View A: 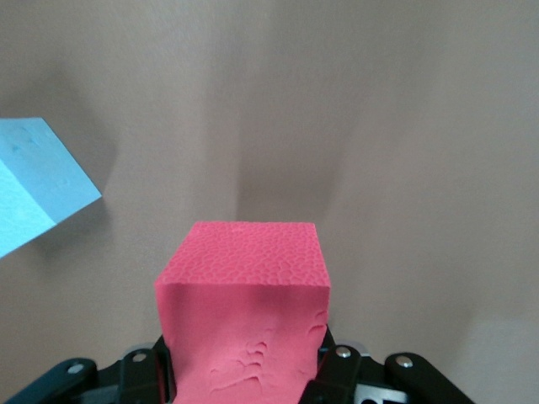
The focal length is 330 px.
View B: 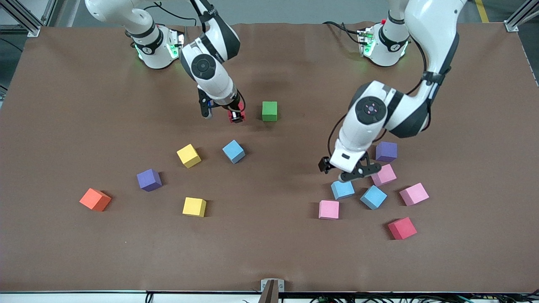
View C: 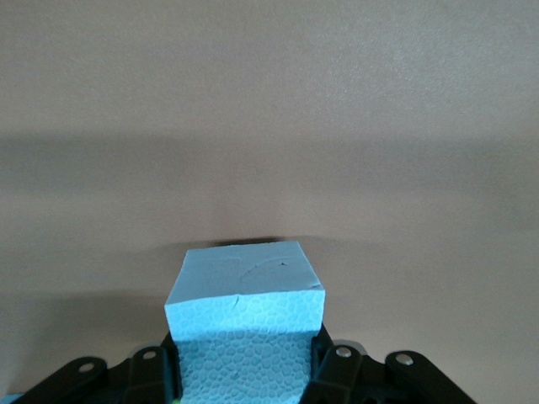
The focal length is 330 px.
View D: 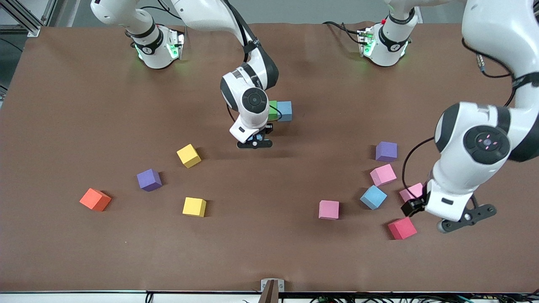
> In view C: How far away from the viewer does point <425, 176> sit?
about 7.6 inches
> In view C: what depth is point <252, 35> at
about 6.5 inches
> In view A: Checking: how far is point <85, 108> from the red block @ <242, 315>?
about 6.7 inches
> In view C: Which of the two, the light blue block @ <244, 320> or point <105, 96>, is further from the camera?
point <105, 96>
